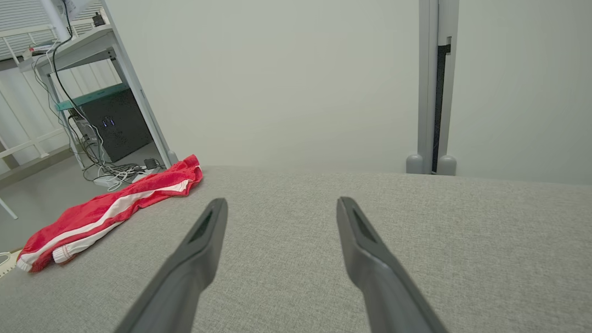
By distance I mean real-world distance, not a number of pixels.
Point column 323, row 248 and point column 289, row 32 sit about 595 mm from each other.
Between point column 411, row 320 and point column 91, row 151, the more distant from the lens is point column 91, row 151.
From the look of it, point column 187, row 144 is 1085 mm from the camera.
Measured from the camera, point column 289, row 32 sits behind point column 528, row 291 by 495 mm.
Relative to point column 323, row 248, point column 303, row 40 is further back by 415 mm.
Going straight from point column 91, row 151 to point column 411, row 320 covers 2219 mm.
